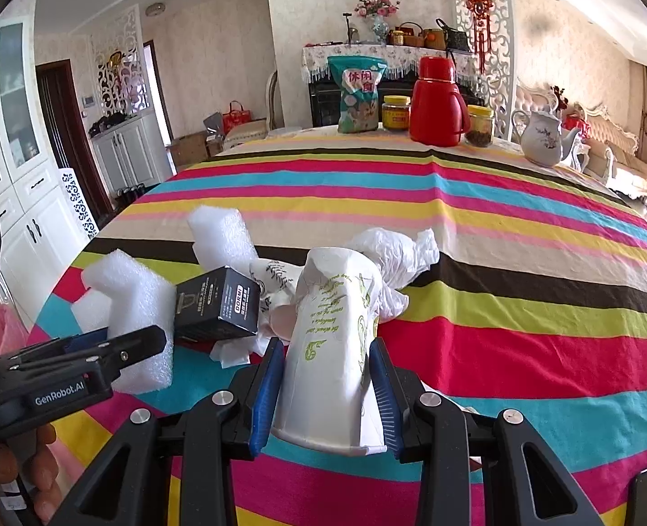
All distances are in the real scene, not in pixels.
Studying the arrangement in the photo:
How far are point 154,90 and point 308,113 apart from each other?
2.58m

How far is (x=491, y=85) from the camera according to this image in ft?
5.71

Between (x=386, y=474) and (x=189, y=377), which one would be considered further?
(x=189, y=377)

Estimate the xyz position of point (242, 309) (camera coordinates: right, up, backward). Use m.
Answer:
(-0.056, -0.031, -0.186)

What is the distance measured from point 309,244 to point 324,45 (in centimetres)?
233.6

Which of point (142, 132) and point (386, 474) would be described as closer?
point (386, 474)

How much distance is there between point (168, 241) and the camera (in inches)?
14.71

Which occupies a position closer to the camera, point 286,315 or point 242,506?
point 242,506

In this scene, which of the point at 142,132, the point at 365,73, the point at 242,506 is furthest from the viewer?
the point at 142,132

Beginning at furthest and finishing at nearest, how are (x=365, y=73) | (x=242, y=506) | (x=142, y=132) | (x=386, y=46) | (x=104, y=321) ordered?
(x=142, y=132) → (x=386, y=46) → (x=365, y=73) → (x=104, y=321) → (x=242, y=506)

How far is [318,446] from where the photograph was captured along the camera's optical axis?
0.08 m

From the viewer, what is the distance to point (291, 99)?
2355mm

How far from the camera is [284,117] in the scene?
98.24 inches

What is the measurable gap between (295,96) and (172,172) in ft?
6.05

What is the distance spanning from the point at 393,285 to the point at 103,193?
12.039ft

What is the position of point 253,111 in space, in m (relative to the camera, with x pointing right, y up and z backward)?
(-1.021, 2.214, -3.555)

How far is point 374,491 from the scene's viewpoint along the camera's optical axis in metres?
0.12

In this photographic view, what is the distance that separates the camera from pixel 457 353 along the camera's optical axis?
0.643ft

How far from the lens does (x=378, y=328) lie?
0.23 m

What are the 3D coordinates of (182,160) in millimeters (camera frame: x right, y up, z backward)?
(-2075, 1530, -3561)

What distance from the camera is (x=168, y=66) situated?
289.4cm

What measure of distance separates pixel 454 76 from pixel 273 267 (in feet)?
2.19

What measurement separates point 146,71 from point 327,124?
230.0 cm
